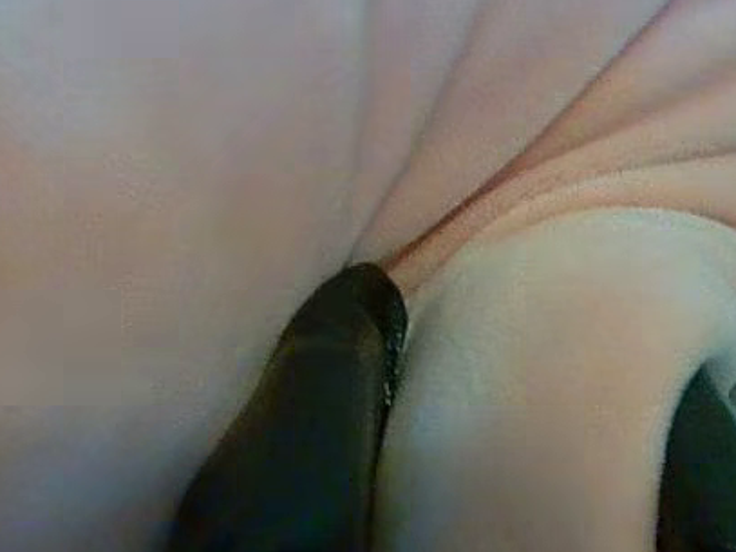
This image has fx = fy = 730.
**Question:** Compared with the spot at column 302, row 142, is the spot at column 711, row 464 closer to the camera?
**Answer:** Yes.

**Question:** Depth to the spot at column 395, row 225, please.
**Answer:** 9 cm.

**Question:** For this image, determine the depth of the spot at column 125, row 254.
**Answer:** 7 cm.

**Question:** For this image, is the spot at column 492, row 442 less than 20 cm away from the camera?
**Answer:** Yes.

**Question:** the depth at the spot at column 691, row 342?
**Answer:** 7 cm.

**Question:** How far is the spot at column 673, row 359 from me, looking through this camera?
**Answer:** 7 cm.

